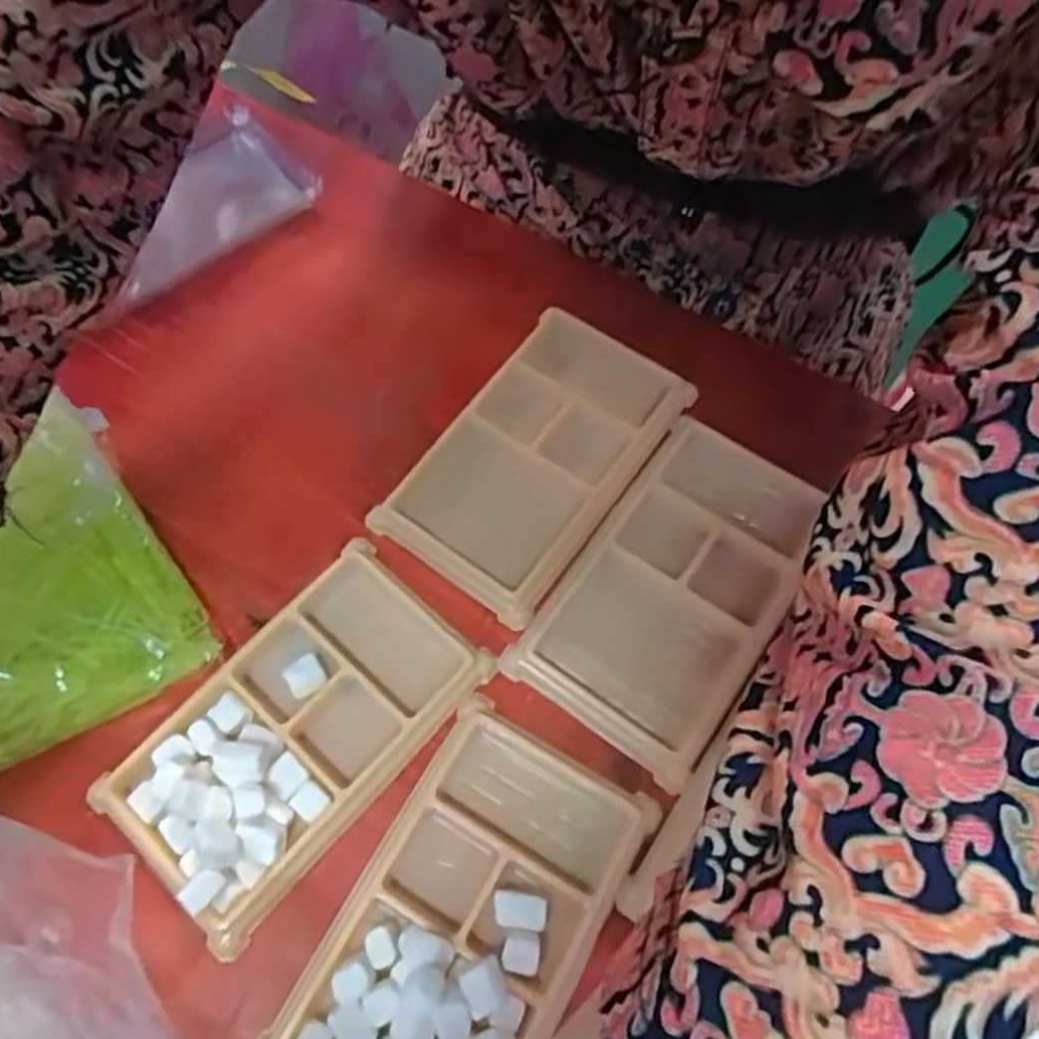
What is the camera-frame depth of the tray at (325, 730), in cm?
28.3
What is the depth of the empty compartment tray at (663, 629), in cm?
30.7
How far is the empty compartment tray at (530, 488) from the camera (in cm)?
33.1
